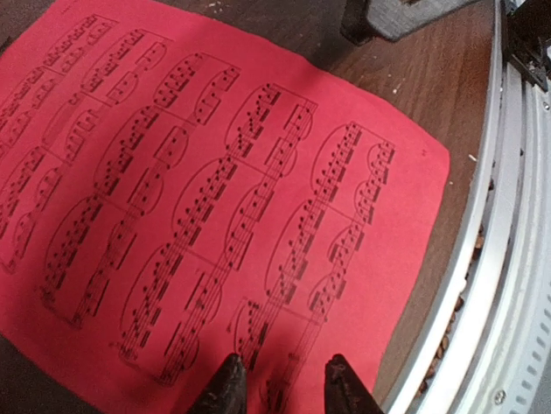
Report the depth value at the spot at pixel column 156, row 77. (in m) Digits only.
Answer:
0.139
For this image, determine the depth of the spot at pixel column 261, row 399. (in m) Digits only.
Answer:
0.107
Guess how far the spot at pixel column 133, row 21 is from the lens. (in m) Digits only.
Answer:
0.148
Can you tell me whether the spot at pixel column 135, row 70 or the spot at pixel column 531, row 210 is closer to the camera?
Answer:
spot at pixel column 135, row 70
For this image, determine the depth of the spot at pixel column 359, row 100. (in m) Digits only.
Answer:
0.157
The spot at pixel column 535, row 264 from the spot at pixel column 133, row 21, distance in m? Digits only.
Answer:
0.319
